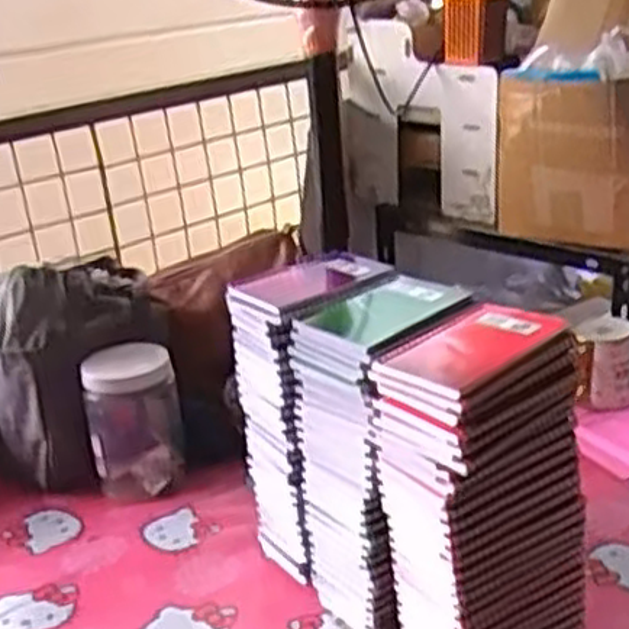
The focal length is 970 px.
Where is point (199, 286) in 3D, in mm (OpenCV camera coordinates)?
(-151, -37, 1280)

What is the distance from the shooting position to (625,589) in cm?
85.9

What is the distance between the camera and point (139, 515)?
1.06m

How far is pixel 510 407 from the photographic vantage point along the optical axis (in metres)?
0.67

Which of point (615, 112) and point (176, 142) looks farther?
point (176, 142)

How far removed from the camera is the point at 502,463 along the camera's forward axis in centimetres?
69.2

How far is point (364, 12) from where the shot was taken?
139.2 cm

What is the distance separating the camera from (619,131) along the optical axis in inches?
45.23

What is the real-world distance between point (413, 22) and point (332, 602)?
89.3 cm

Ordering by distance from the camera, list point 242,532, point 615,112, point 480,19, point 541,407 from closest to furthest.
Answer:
point 541,407 < point 242,532 < point 615,112 < point 480,19

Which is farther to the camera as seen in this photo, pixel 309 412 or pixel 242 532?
pixel 242 532

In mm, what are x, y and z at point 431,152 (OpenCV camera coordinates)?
(171, -236, 1423)

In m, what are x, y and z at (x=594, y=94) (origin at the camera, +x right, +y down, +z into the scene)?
(0.331, -0.258, 1.142)

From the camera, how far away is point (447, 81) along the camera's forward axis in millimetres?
1349

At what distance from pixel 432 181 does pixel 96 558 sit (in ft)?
2.50

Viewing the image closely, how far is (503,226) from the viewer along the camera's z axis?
1.31 meters

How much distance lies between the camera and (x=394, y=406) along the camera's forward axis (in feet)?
2.30

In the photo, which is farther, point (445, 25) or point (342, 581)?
point (445, 25)

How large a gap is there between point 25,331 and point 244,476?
0.951ft

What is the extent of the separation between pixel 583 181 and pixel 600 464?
36.2cm

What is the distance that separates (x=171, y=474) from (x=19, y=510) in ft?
0.56

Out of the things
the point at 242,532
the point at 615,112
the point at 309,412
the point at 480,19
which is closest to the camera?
the point at 309,412

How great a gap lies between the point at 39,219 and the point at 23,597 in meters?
0.48
